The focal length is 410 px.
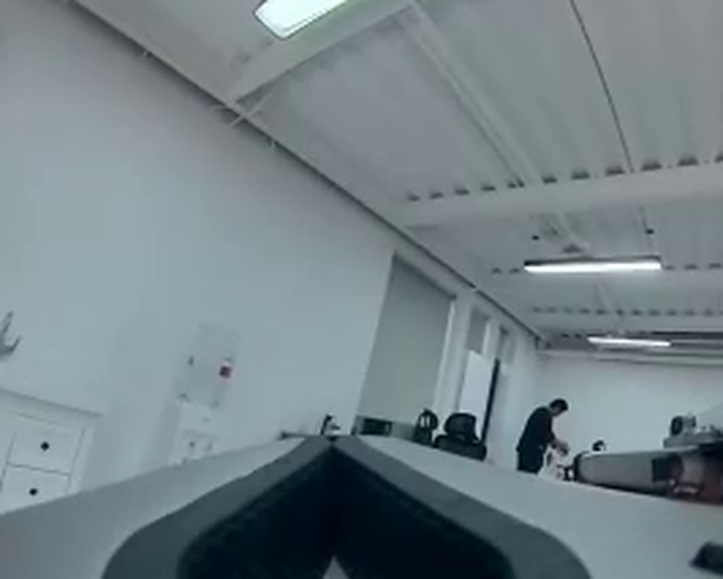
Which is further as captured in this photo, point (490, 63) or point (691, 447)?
point (490, 63)

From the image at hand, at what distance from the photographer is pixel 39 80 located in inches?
68.51

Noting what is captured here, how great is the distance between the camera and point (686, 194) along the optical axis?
2307mm

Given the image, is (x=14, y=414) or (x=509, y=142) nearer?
(x=14, y=414)

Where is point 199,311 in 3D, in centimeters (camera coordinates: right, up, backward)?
(-106.4, -15.8, -259.5)

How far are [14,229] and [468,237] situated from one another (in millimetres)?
3962

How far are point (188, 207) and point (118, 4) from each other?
1370 mm

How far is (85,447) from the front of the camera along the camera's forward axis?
1.648 metres

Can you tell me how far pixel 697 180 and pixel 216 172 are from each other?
3262mm

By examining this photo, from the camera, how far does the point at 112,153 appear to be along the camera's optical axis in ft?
6.934

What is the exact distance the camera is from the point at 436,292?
16.659ft

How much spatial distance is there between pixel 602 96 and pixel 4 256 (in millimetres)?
3380

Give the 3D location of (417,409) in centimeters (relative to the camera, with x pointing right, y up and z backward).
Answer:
(66.3, -142.1, -481.9)

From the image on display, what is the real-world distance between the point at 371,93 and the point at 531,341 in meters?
4.182

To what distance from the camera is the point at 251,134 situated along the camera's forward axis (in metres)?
2.853

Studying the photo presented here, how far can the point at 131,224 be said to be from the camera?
2.236 meters

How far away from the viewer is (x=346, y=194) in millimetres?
3628

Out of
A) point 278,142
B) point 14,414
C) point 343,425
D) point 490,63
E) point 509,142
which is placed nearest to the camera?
point 14,414

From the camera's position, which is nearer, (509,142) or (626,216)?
(509,142)

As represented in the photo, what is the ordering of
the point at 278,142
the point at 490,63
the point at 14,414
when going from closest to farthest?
the point at 14,414 → the point at 490,63 → the point at 278,142

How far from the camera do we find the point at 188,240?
252.4cm

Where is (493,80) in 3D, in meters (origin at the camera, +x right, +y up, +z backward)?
(0.768, 1.176, -2.110)

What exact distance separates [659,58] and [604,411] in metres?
4.308
